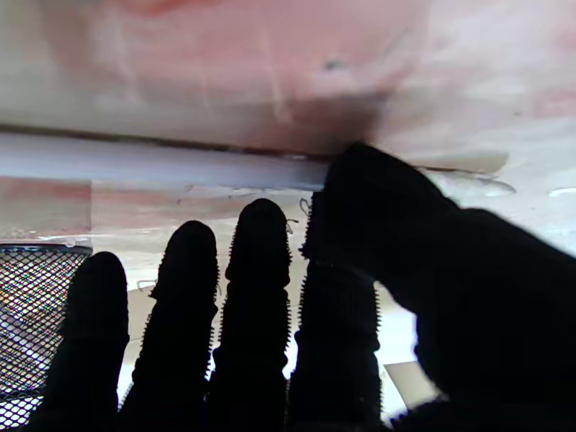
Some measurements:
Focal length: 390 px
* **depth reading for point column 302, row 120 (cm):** 7.6
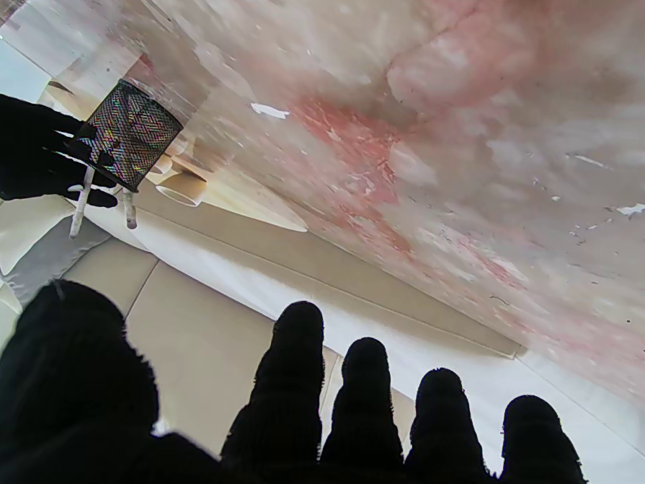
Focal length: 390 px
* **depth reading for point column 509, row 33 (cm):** 10.7
